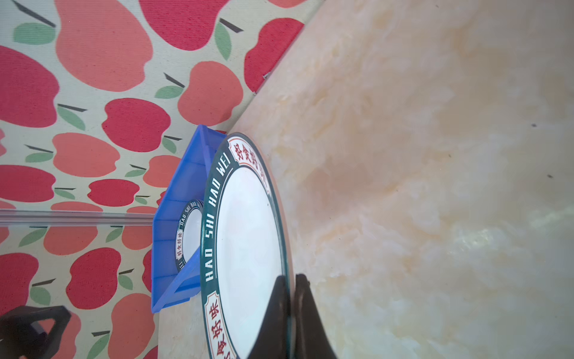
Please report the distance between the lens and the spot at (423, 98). Somewhere near 22.0 cm.
